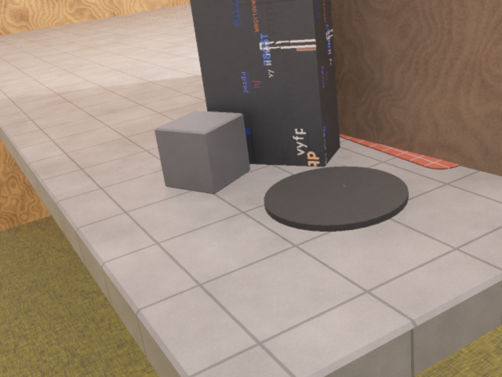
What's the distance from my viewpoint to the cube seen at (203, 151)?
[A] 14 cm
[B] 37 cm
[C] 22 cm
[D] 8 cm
[B] 37 cm
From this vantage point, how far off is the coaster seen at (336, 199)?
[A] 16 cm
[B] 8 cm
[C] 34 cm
[C] 34 cm
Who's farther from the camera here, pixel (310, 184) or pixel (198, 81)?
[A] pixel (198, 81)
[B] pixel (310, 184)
[A] pixel (198, 81)
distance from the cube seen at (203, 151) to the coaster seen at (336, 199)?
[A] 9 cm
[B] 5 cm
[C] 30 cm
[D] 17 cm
[A] 9 cm
